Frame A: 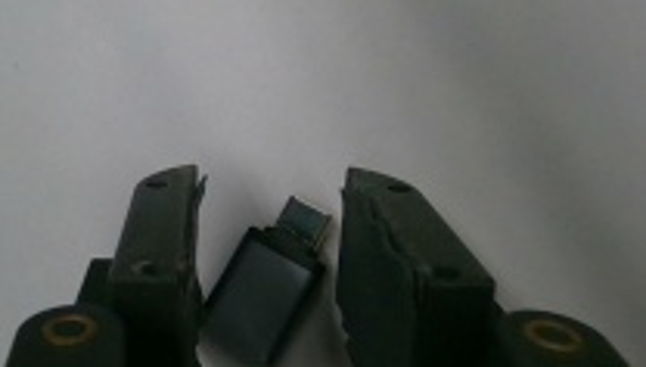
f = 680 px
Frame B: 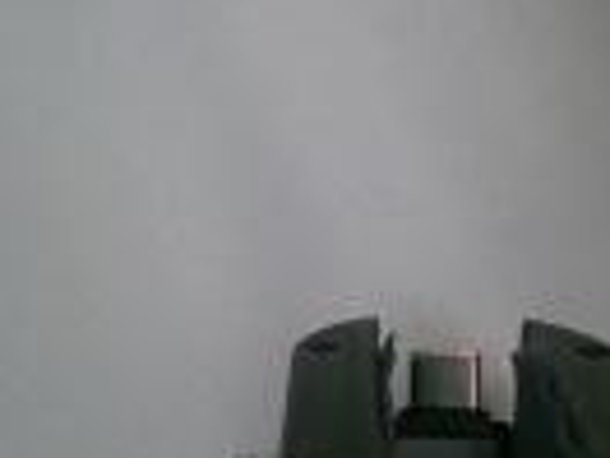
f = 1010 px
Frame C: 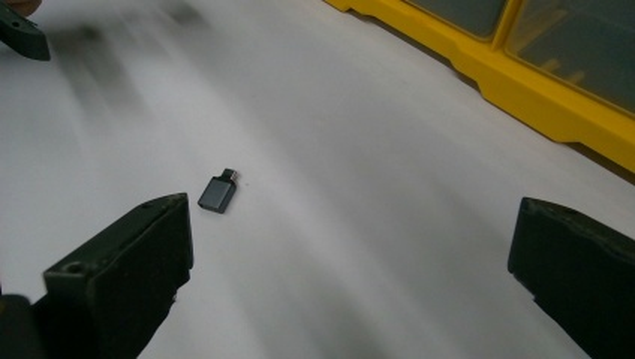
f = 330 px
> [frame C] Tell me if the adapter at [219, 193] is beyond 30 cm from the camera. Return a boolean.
False
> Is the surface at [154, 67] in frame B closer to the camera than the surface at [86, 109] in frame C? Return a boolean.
True
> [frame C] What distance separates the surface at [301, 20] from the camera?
Approx. 27.9 cm.
